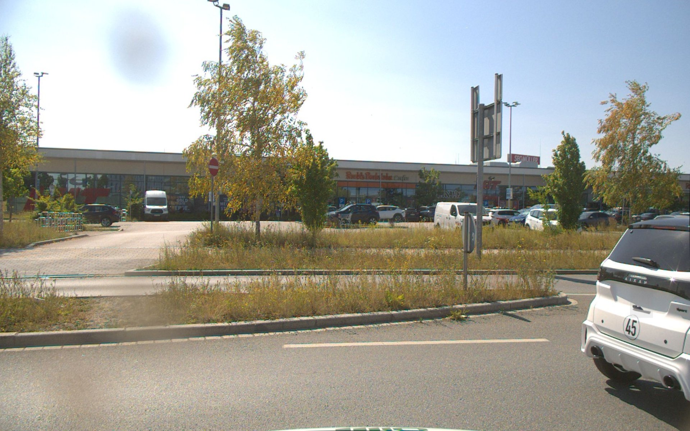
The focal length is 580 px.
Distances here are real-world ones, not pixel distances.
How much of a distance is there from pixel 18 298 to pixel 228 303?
268 centimetres

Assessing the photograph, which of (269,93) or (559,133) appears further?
(559,133)

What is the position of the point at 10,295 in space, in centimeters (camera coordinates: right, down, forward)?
(-438, 102, 747)

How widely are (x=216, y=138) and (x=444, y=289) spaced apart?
46.3 ft

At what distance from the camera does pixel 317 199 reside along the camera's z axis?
88.3 ft

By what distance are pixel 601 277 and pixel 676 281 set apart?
0.50 meters

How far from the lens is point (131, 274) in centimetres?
1230

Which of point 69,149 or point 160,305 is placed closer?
point 160,305

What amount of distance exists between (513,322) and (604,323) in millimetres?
3525

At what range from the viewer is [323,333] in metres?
6.74

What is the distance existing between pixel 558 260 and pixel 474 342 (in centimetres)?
187

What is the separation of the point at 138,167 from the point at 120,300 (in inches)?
2284

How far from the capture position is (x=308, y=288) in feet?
24.7

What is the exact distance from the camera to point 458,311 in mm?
7794

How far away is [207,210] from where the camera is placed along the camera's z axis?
6483 cm

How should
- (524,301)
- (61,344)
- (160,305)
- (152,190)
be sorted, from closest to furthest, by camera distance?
(61,344) < (160,305) < (524,301) < (152,190)

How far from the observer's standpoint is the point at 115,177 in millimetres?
62053

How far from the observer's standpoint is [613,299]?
13.4 ft

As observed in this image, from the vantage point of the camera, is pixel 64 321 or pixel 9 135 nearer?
pixel 64 321

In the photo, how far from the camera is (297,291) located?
8005 mm

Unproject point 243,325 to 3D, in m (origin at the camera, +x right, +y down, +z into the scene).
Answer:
(-1.24, 1.24, 6.70)

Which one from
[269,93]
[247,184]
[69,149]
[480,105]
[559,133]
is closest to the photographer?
[480,105]

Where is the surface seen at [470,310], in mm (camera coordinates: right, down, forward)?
(1607, 1251, 7759)
